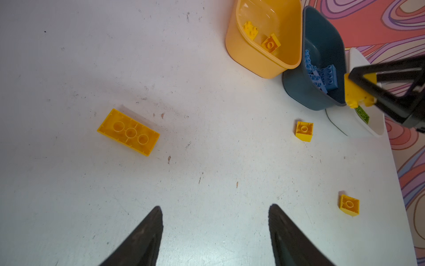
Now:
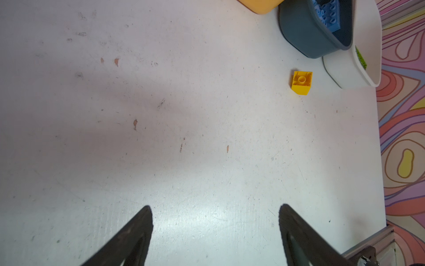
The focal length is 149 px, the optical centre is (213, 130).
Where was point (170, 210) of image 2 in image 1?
[186, 232]
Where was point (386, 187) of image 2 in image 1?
[418, 247]
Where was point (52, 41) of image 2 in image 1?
[128, 103]
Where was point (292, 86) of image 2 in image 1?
[296, 134]
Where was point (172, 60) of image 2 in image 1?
[199, 113]
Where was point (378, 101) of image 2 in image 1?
[394, 149]
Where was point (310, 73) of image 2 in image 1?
[311, 124]
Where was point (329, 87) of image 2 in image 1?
[334, 135]
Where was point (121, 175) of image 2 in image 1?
[154, 197]
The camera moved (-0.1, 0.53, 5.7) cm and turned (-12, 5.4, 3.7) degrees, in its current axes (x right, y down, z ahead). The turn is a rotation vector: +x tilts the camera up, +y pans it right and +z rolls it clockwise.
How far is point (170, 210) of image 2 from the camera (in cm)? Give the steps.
In image 1: (186, 232)
Lens distortion: small, but non-square pixels can throw off triangulation
Depth by eye ≈ 17.2 cm
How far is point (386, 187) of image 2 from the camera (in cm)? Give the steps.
In image 1: (418, 247)
Lens distortion: small, but non-square pixels can throw off triangulation
Depth by eye ≈ 54.4 cm
